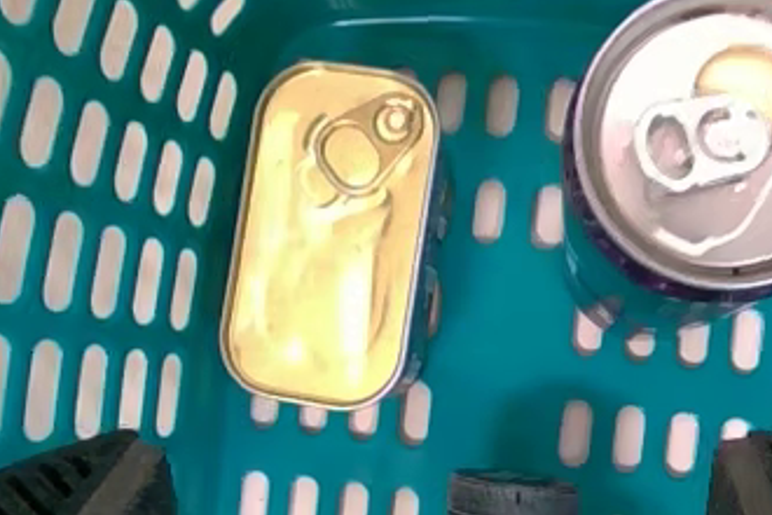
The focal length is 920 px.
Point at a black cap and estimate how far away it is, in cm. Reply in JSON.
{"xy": [494, 506], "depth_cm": 25.9}
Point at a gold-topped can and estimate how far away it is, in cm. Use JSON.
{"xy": [345, 207], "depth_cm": 26.3}
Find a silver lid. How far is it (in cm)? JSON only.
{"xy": [733, 125], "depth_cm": 16.1}
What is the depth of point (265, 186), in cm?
26.6
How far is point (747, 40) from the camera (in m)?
0.161
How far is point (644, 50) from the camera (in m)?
0.163
